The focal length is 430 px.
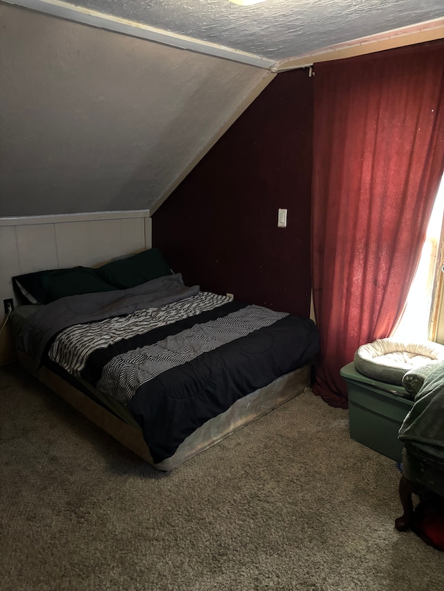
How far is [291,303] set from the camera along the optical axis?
3021 millimetres

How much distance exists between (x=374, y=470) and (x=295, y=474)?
1.33ft

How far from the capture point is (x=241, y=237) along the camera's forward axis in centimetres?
324

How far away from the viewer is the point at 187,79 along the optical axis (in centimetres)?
260

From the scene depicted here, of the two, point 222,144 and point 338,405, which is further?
point 222,144

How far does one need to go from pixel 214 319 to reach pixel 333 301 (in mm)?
779

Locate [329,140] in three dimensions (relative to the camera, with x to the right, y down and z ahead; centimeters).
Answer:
(63, -91, 255)

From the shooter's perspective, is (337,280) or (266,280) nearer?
(337,280)

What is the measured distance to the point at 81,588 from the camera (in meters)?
1.55

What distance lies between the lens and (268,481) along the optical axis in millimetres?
2098

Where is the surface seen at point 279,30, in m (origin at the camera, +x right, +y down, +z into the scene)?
(0.28, -1.29, 2.10)

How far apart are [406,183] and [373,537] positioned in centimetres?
168

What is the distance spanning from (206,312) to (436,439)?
1724 millimetres

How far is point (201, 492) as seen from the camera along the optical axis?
203 cm

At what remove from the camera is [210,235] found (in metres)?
3.47

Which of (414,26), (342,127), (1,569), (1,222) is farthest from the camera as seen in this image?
(1,222)

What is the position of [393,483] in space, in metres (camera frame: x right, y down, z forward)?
(0.83, 0.91, 2.09)

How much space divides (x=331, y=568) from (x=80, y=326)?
1.85 metres

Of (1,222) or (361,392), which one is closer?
(361,392)

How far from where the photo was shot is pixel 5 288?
322 cm

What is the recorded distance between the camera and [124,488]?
2049 mm

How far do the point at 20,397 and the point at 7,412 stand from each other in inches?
7.3

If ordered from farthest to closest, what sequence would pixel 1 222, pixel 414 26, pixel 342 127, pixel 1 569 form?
1. pixel 1 222
2. pixel 342 127
3. pixel 414 26
4. pixel 1 569
